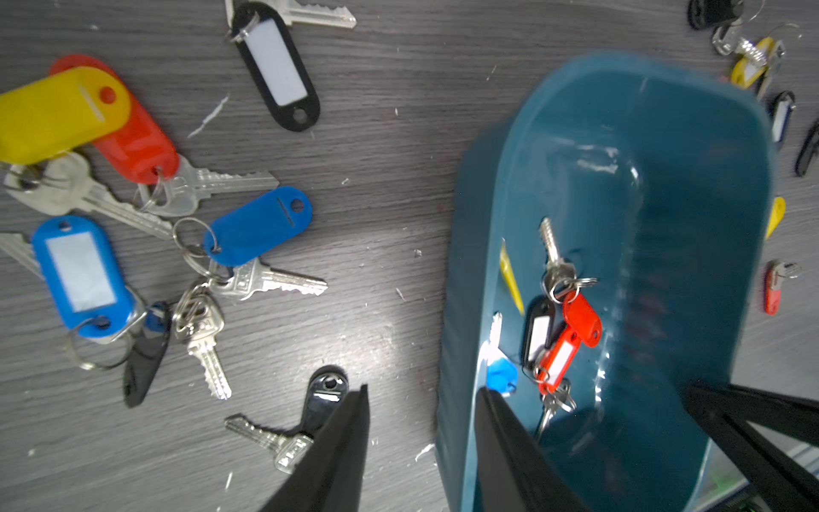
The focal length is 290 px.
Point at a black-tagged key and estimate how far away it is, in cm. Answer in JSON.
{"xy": [260, 34], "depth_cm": 12.2}
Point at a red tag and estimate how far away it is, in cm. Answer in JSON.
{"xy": [140, 152], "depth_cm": 11.4}
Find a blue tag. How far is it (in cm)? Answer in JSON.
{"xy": [265, 222], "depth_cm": 13.4}
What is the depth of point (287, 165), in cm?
13.6
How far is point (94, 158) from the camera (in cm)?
11.5
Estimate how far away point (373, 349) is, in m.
0.166
